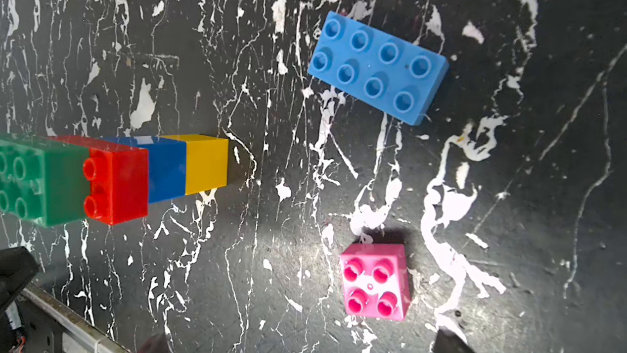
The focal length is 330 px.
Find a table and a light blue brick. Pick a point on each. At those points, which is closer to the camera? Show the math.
Table: at (614, 168), depth ≈ 13.8 cm
Light blue brick: at (380, 69), depth ≈ 16.1 cm
Depths: 13.8 < 16.1
Closer: table
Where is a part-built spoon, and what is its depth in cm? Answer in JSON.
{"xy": [95, 177], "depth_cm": 14.8}
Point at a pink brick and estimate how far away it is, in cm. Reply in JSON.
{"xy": [375, 281], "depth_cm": 17.2}
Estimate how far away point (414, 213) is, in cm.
17.9
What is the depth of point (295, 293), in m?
0.219
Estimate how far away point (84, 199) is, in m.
0.150
